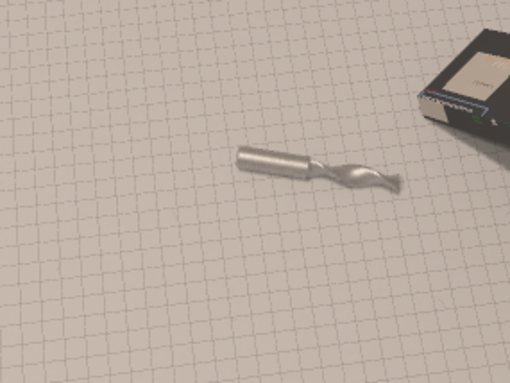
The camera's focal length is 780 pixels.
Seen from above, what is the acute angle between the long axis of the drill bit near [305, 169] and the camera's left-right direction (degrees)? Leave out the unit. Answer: 10
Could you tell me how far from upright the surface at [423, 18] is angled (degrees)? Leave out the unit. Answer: 90
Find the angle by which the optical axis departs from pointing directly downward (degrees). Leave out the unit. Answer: 22
